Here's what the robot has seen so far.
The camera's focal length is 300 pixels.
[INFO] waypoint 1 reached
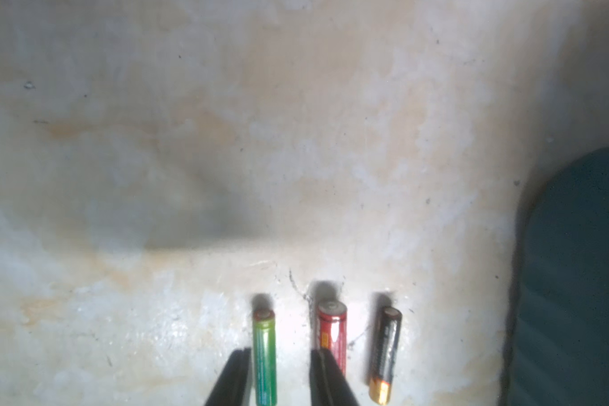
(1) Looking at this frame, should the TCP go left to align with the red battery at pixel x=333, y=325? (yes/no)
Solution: No.
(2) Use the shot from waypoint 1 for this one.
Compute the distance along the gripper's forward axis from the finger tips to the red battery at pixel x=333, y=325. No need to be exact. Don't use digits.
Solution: Twenty-eight millimetres.
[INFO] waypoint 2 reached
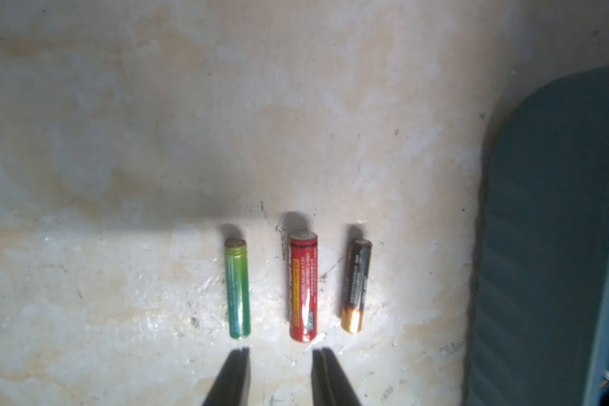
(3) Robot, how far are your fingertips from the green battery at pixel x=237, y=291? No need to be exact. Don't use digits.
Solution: Forty-six millimetres.
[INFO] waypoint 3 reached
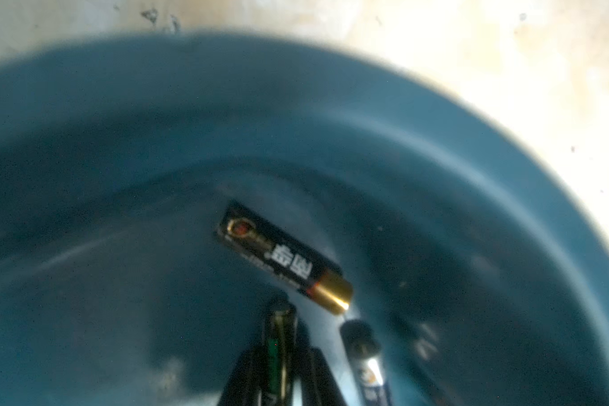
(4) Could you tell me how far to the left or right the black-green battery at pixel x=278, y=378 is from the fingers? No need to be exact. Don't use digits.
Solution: Left: three millimetres.
